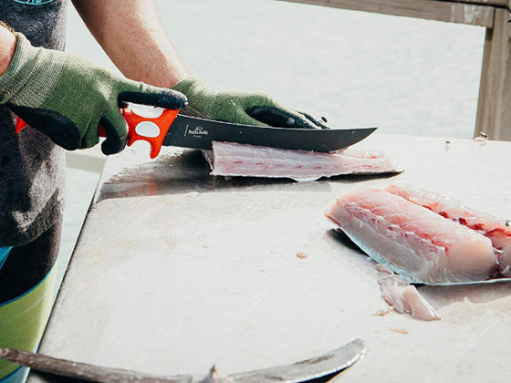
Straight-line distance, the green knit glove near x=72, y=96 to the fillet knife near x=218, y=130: 181 millimeters.
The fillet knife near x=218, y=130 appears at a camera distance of 1046 millimeters.
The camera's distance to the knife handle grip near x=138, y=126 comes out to 1003 millimeters.
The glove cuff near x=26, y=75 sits 914 millimeters from the camera.
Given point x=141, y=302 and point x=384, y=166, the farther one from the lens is point x=384, y=166.
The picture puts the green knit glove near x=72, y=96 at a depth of 933 millimeters.
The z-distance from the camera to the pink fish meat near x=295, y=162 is 1053 millimeters.
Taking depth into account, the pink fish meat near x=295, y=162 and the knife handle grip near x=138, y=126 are 176 millimeters apart.
